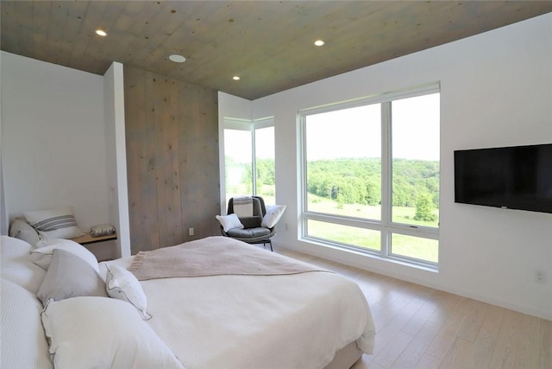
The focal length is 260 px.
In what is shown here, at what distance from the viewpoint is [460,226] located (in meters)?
2.82

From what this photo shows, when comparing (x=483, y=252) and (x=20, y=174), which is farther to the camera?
(x=20, y=174)

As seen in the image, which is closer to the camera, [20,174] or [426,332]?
[426,332]

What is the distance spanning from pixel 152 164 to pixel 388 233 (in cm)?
343

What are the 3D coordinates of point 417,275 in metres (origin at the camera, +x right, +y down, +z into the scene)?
(1.68, 1.08, 3.15)

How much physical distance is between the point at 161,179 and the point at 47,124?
1.54 m

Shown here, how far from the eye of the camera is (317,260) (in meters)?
4.00

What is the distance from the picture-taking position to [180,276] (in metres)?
1.94

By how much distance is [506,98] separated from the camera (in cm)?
249

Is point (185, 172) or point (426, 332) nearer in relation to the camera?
point (426, 332)

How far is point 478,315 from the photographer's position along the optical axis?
8.02 feet

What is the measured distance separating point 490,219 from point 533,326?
94 centimetres

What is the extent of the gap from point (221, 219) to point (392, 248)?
2.48 m

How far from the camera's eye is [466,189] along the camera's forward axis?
2672 mm

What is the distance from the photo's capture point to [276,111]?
4.66 meters

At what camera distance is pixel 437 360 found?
1.91 metres

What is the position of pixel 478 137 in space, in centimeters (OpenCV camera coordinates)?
(203, -47, 265)

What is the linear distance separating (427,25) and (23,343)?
3.38 m

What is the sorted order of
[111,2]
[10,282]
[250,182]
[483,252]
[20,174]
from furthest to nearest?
[250,182] → [20,174] → [483,252] → [111,2] → [10,282]

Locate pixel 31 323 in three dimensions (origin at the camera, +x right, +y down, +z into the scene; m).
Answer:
(-0.93, 0.53, 1.01)

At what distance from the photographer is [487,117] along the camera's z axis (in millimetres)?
2594

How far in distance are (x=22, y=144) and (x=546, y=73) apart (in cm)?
560

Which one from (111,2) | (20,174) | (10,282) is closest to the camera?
(10,282)
